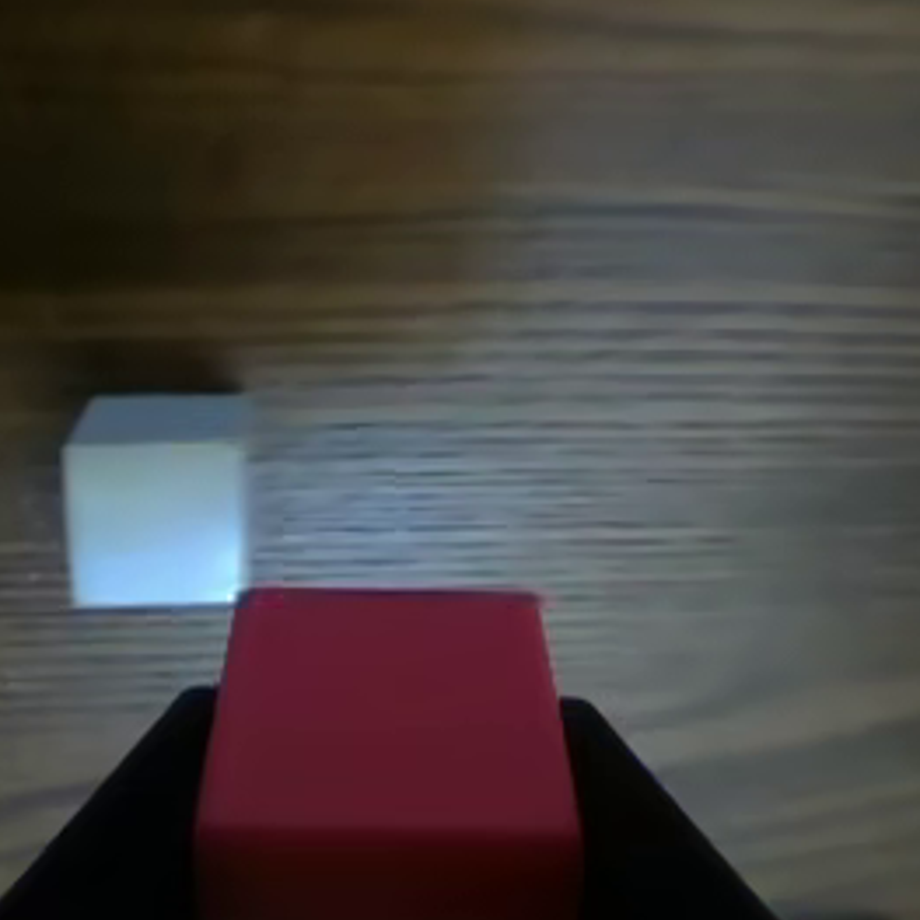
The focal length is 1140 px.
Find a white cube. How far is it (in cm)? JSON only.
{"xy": [155, 501], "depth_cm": 16.0}
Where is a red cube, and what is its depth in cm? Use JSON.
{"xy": [390, 764], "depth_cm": 7.8}
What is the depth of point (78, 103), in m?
0.179
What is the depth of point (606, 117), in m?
0.187
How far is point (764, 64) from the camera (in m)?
0.188
